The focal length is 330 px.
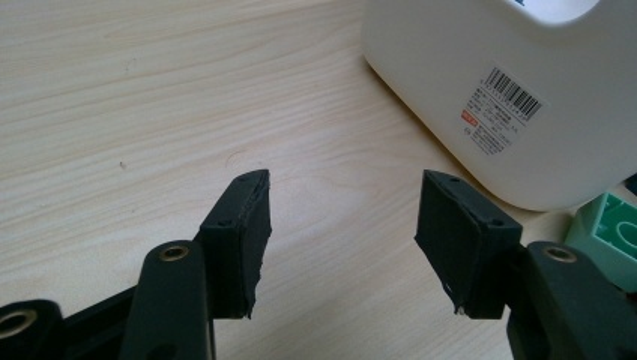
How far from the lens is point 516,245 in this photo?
0.071 metres

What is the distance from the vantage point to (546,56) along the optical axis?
114mm

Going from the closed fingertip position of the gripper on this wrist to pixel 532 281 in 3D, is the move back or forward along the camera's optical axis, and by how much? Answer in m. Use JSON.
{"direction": "back", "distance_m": 0.049}

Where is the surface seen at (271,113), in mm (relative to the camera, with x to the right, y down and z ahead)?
(-28, -40, 196)

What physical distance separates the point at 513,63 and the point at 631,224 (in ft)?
0.317

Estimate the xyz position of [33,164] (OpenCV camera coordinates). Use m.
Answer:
(-0.144, -0.008, 0.164)

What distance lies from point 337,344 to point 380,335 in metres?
0.018

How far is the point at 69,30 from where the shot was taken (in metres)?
0.225

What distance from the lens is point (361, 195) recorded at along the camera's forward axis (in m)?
0.169

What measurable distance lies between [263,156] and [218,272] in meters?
0.111

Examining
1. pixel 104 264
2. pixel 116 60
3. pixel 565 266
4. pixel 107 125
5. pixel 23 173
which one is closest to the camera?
pixel 565 266

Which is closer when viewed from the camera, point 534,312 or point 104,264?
point 534,312

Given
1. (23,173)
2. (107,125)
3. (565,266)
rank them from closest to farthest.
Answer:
1. (565,266)
2. (23,173)
3. (107,125)

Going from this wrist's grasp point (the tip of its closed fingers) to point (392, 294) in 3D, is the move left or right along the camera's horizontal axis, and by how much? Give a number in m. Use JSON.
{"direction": "right", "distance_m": 0.023}

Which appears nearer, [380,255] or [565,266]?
[565,266]

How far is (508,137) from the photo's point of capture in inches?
5.52

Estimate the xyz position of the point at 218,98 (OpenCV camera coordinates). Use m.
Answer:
(-0.061, -0.050, 0.200)

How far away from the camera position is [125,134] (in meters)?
0.179

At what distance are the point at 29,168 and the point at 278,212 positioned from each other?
0.418 feet

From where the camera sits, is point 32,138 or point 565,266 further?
point 32,138

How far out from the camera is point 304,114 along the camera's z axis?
0.650 ft

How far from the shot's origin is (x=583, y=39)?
0.337 feet

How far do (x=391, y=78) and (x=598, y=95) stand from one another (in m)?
0.108

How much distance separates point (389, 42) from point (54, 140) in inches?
7.51

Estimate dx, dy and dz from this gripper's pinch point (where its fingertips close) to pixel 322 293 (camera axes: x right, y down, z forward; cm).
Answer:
(-0.8, 4.1, 2.7)

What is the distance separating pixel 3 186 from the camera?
155 mm

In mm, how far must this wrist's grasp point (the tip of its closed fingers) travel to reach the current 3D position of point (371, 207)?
55
